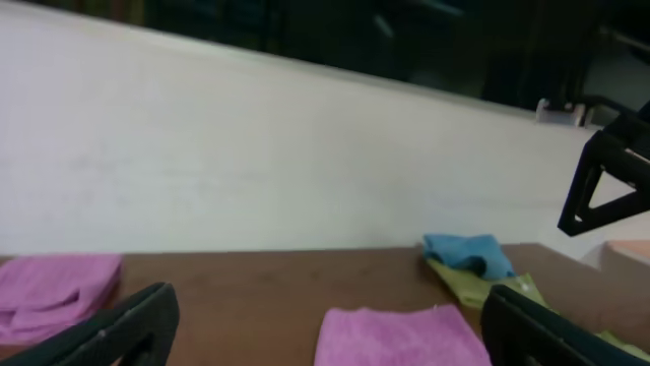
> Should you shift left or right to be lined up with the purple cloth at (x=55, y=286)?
left
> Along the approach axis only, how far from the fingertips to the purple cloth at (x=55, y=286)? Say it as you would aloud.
twenty-two centimetres
